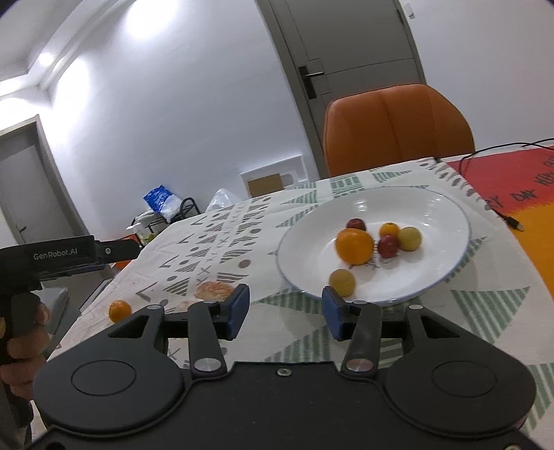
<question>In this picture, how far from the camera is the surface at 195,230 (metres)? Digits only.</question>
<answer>0.55</answer>
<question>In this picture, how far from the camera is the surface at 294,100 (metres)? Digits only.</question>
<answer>1.56</answer>
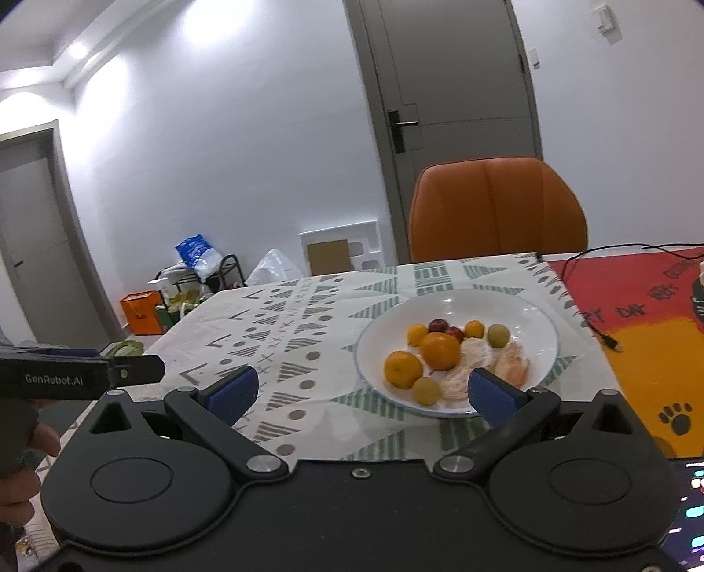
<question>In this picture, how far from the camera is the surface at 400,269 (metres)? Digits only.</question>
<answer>0.61</answer>
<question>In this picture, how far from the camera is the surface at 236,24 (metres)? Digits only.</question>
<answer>1.39</answer>
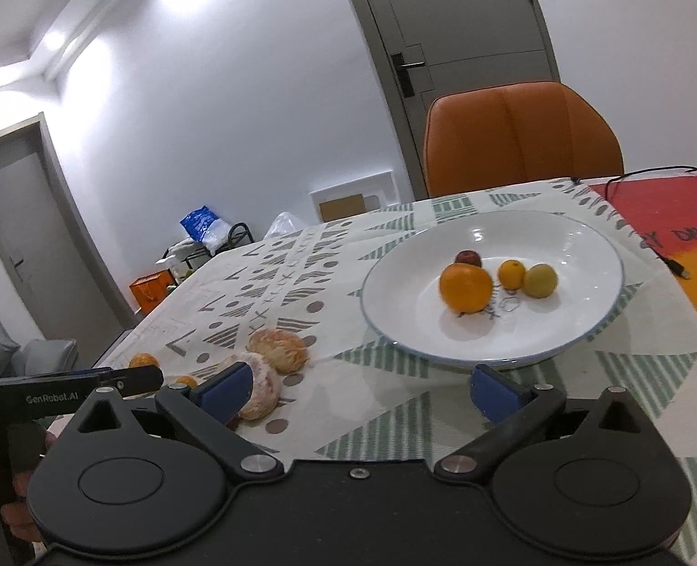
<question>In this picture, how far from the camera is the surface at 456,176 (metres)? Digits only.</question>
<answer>0.66</answer>
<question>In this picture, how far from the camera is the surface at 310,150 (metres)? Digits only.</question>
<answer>1.73</answer>
